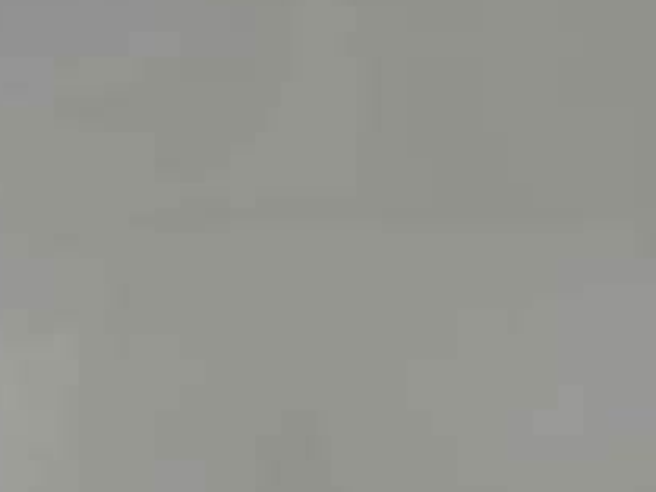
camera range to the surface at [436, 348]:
0.291 m
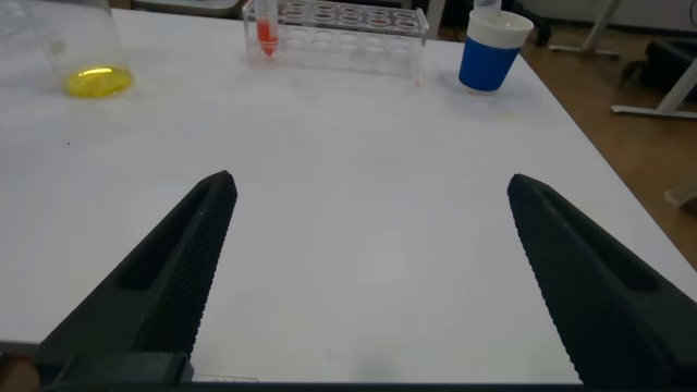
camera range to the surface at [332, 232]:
0.291 m
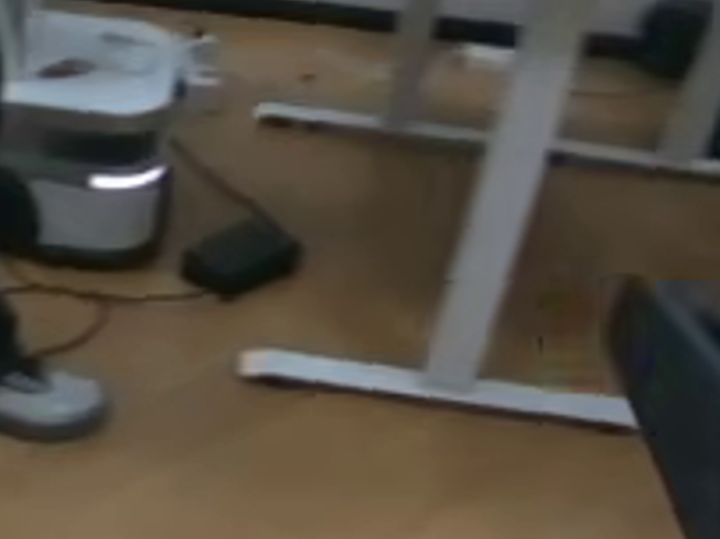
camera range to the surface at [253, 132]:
2.484 m
